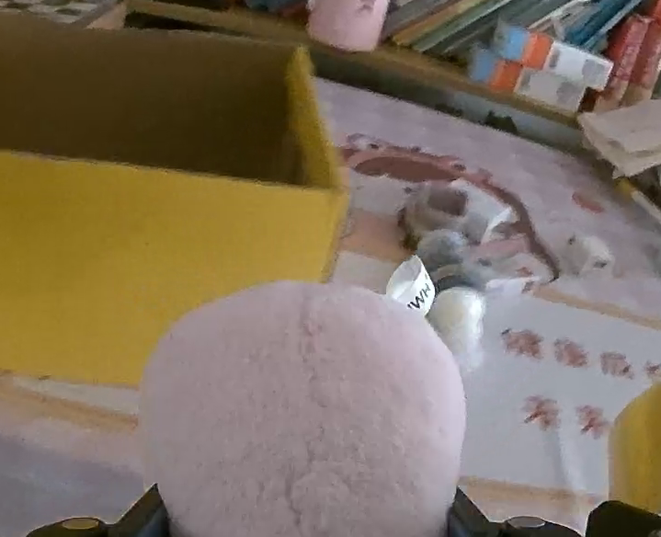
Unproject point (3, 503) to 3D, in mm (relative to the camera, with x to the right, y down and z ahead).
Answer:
(-160, 112, 294)

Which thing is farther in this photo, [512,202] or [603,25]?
[603,25]

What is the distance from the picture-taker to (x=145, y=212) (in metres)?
0.265

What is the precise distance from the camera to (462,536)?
10.5 centimetres

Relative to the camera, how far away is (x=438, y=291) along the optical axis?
0.421 metres

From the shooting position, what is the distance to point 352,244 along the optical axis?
48.6 centimetres

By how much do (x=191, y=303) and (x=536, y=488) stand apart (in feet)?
0.651

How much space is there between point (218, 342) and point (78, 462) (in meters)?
0.198

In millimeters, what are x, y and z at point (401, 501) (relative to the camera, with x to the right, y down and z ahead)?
(12, 39, 110)

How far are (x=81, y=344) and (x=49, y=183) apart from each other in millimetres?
83

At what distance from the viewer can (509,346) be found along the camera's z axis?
43.2 centimetres

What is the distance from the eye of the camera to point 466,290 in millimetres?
414

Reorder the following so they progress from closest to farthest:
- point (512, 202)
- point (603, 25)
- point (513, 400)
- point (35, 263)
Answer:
point (35, 263) < point (513, 400) < point (512, 202) < point (603, 25)

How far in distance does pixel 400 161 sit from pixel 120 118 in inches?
11.05

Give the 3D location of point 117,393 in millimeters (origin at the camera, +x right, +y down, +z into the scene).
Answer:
(-102, 59, 315)

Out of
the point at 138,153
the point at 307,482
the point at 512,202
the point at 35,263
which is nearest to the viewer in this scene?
the point at 307,482

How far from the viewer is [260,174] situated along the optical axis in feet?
1.588

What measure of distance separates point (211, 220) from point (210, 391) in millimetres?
161

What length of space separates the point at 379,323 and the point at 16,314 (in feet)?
0.720

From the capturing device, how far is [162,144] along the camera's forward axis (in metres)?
0.465

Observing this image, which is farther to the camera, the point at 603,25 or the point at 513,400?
the point at 603,25

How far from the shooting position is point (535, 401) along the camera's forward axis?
39.2 centimetres

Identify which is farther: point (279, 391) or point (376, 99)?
point (376, 99)
